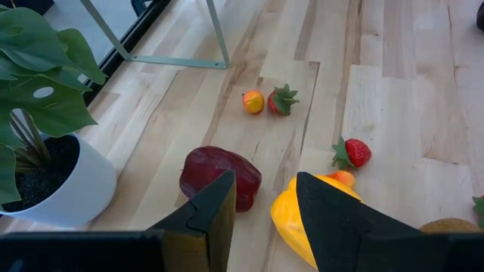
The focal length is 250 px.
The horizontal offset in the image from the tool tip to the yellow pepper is 1.0 inches to the right.
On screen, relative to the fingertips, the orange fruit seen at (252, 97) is higher.
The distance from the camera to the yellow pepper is 8.2 inches.
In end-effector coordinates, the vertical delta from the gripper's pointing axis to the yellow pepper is 2.9 inches down.
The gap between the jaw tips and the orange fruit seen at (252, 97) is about 9.0 inches.
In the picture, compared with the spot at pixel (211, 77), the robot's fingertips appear lower.
